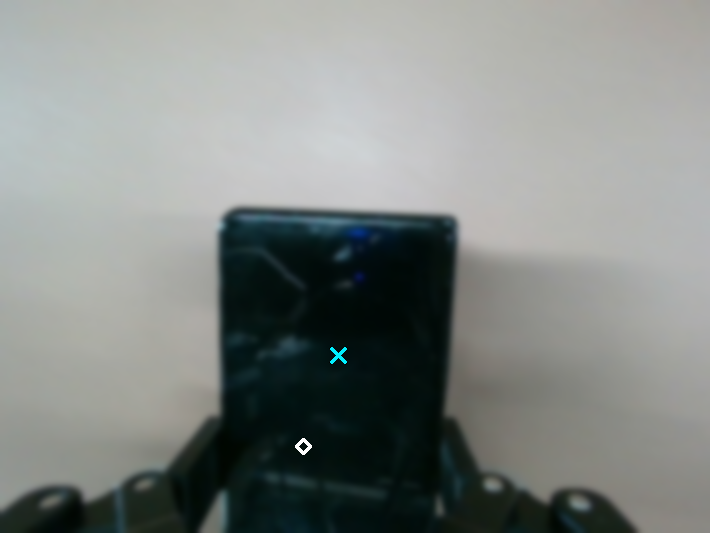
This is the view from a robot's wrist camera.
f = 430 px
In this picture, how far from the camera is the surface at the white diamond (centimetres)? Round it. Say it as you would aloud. Thirteen centimetres
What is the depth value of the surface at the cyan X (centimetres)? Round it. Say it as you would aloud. Twelve centimetres
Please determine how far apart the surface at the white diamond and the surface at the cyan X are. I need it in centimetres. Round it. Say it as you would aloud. Three centimetres
